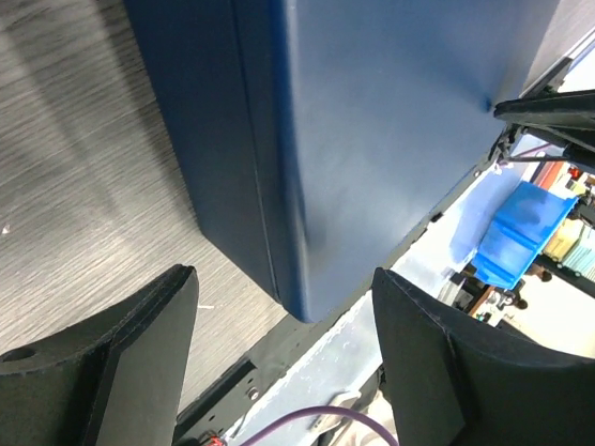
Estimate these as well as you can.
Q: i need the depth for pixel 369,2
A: About 9.3 cm.
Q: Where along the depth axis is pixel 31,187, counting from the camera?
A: About 12.9 cm.
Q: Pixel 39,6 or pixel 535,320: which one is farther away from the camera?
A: Pixel 535,320.
